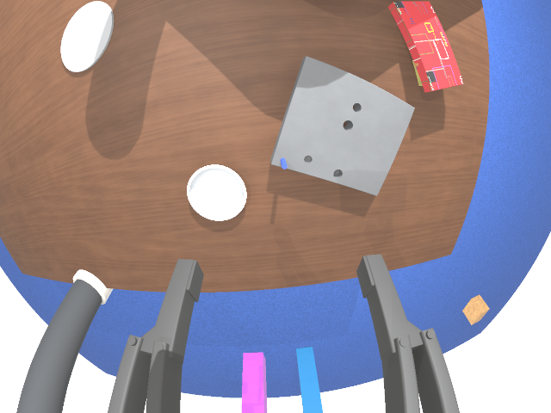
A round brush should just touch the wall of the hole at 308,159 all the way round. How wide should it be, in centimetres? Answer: around 0.8 cm
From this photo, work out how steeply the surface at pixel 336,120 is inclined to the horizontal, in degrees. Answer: around 0°
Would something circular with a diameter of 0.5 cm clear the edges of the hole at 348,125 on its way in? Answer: yes
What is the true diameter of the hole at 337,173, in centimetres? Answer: around 1.0 cm
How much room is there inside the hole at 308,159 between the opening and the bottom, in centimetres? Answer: around 0.5 cm
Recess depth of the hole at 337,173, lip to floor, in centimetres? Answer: around 1.1 cm
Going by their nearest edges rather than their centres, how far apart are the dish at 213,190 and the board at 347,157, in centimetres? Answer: around 3.7 cm
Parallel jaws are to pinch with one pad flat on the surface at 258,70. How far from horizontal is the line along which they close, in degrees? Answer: around 90°
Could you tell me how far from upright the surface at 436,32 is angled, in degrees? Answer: around 80°
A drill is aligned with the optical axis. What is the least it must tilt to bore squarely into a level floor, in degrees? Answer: around 29°
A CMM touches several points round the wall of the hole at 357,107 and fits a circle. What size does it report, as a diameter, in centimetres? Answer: around 0.9 cm
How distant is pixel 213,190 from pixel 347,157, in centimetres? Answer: around 15.4 cm
